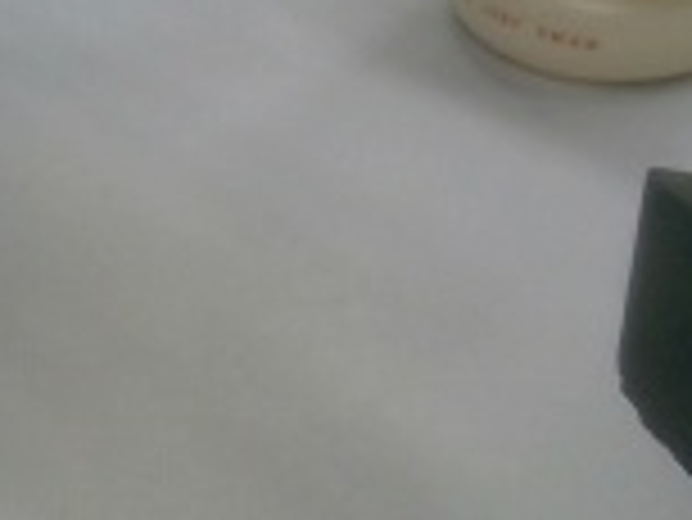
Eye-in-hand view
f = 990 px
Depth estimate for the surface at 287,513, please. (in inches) about 8.4 in
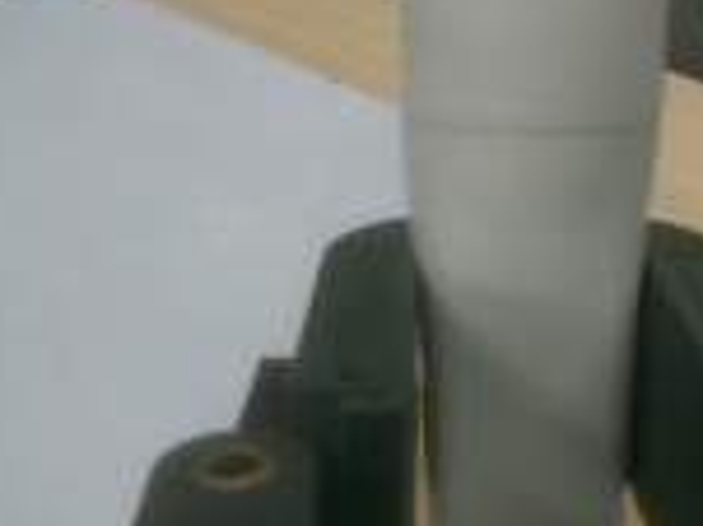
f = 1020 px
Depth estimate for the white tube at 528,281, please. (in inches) about 3.1 in
